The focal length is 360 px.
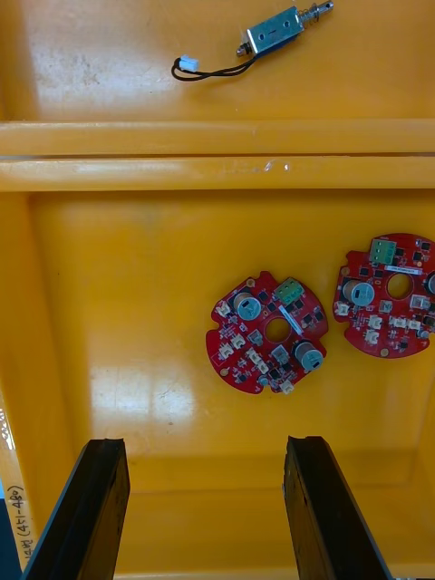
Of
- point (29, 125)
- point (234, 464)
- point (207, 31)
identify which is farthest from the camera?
point (234, 464)

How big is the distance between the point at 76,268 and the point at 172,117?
0.397ft

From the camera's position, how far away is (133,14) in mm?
203

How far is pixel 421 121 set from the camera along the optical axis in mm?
166

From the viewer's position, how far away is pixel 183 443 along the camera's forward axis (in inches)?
11.89

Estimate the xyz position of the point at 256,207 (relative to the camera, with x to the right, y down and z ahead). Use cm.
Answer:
(3.2, -5.0, 23.9)

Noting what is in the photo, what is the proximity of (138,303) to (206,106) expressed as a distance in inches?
5.51

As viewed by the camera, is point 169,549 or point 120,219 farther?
point 169,549

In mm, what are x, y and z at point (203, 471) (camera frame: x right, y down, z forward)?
(-5, 168, 312)

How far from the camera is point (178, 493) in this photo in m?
0.317

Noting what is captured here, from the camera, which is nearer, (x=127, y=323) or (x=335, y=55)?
(x=335, y=55)

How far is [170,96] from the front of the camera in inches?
8.57

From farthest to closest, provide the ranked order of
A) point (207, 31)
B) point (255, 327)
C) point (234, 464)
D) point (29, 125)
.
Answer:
point (234, 464), point (255, 327), point (207, 31), point (29, 125)

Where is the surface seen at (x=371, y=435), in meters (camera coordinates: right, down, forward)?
(0.140, 0.133, 0.304)

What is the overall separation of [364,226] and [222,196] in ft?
0.331

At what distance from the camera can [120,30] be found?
0.674 feet

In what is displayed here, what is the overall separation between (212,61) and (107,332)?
0.196 metres

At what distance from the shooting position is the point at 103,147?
0.166 meters

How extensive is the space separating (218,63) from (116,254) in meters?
0.137

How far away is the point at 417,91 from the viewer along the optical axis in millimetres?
219

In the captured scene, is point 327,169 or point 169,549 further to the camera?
point 169,549

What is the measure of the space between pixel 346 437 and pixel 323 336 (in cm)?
10.2

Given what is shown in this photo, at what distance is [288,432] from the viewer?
0.987 ft
